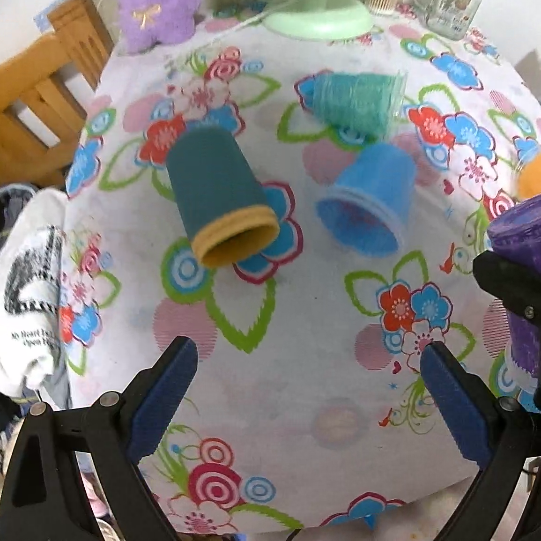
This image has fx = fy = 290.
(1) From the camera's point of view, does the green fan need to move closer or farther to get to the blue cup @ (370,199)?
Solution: closer
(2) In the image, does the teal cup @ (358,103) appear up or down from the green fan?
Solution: down
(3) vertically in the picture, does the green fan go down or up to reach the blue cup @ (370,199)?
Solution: down
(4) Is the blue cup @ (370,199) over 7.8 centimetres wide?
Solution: no
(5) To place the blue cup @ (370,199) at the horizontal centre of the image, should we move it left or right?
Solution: left
